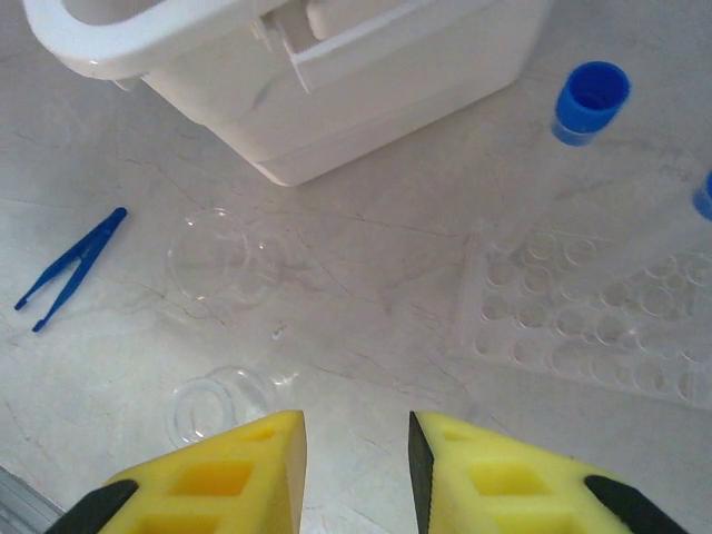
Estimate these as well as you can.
Prompt: After a quarter turn clockwise of the image, which of the blue tweezers at pixel 87,249 or the blue cap at pixel 596,89 lies closer to the left edge?
a: the blue cap b: the blue tweezers
Response: b

Prompt: If this photo were placed immediately to the left of another photo, would the blue cap at pixel 596,89 be closer to the join than to this photo's outer edge?
a: no b: yes
Response: b

Prompt: Hauling the blue cap at pixel 596,89 over to the blue tweezers at pixel 87,249, which side of the blue cap at pixel 596,89 is the leading side, left or right?
a: left b: right
Response: a

Prompt: If the gripper swept sideways toward the blue tweezers at pixel 87,249, which of its sides, right or left, would the gripper reach first, as seen from the camera?
a: right b: left
Response: a

Prompt: Moving straight at a fixed speed, which of the blue tweezers at pixel 87,249 or the blue cap at pixel 596,89 would take the camera more seconds to touch?
a: the blue tweezers b: the blue cap
Response: a

